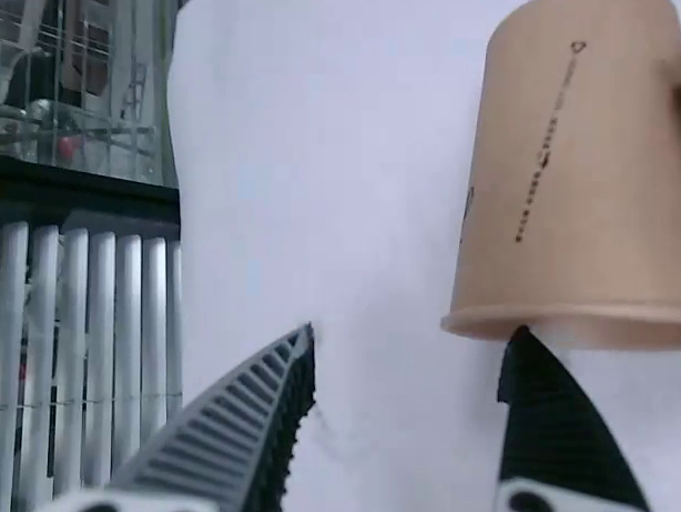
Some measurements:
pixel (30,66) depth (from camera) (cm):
51.8
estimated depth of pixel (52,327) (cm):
45.7
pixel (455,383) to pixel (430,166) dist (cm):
9.3
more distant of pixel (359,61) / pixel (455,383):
pixel (359,61)
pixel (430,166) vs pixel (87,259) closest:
pixel (430,166)
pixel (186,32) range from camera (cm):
48.2
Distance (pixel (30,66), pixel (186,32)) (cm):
17.8
